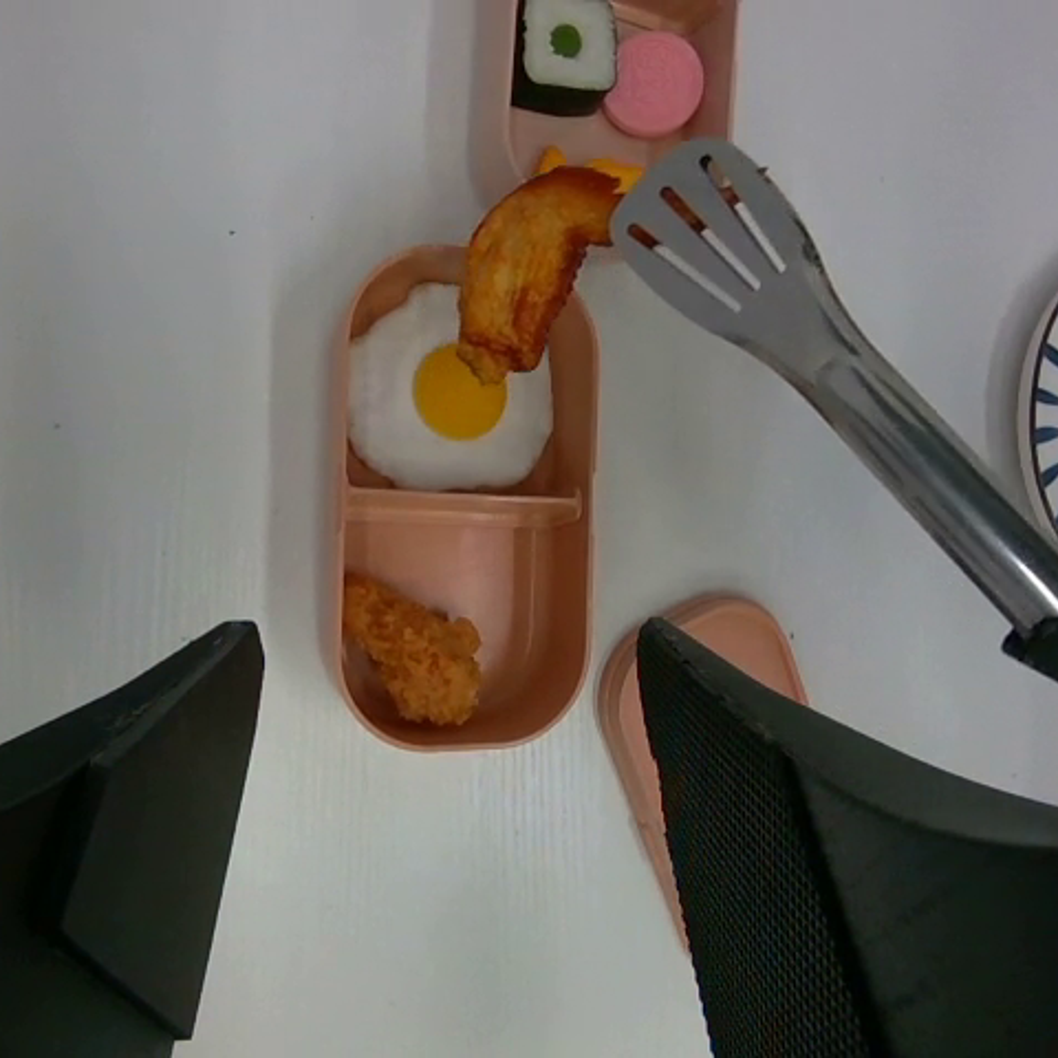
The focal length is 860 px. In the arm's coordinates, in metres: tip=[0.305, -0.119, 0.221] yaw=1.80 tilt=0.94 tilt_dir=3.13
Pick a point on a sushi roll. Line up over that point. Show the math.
Sushi roll: pixel (565, 38)
Spot straight below the gripper: (286, 594)
Error right in the image: about 0.106 m
Error up in the image: about 0.227 m
Image right, in the arm's axes = (cos(yaw), sin(yaw)) = (cos(1.80), sin(1.80)) = (-0.227, 0.974)
Image up, in the arm's axes = (-sin(yaw), cos(yaw)) = (-0.974, -0.227)
Move = error right * image right + error up * image up = 0.106 * (-0.227, 0.974) + 0.227 * (-0.974, -0.227) = (-0.245, 0.052) m
New position = tip + move = (0.305, -0.119) + (-0.245, 0.052) = (0.060, -0.067) m
Length of the move = sqrt((-0.245)^2 + 0.052^2) = 0.250 m
Lined up to begin with (within 0.02 m)? 0.250 >= 0.02, so no
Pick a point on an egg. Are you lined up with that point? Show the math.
Egg: pixel (441, 430)
Spot straight below the gripper: (286, 594)
Error right in the image: about 0.061 m
Error up in the image: about 0.066 m
Image right, in the arm's axes = (cos(yaw), sin(yaw)) = (cos(1.80), sin(1.80)) = (-0.227, 0.974)
Image up, in the arm's axes = (-sin(yaw), cos(yaw)) = (-0.974, -0.227)
Move = error right * image right + error up * image up = 0.061 * (-0.227, 0.974) + 0.066 * (-0.974, -0.227) = (-0.078, 0.044) m
New position = tip + move = (0.305, -0.119) + (-0.078, 0.044) = (0.227, -0.075) m
Length of the move = sqrt((-0.078)^2 + 0.044^2) = 0.090 m
Lined up (within 0.02 m)? 0.090 >= 0.02, so no
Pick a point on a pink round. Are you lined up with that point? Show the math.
Pink round: pixel (653, 100)
Spot straight below the gripper: (286, 594)
Error right in the image: about 0.151 m
Error up in the image: about 0.210 m
Image right, in the arm's axes = (cos(yaw), sin(yaw)) = (cos(1.80), sin(1.80)) = (-0.227, 0.974)
Image up, in the arm's axes = (-sin(yaw), cos(yaw)) = (-0.974, -0.227)
Move = error right * image right + error up * image up = 0.151 * (-0.227, 0.974) + 0.210 * (-0.974, -0.227) = (-0.239, 0.099) m
New position = tip + move = (0.305, -0.119) + (-0.239, 0.099) = (0.066, -0.020) m
Length of the move = sqrt((-0.239)^2 + 0.099^2) = 0.259 m
Lined up (within 0.02 m)? 0.259 >= 0.02, so no
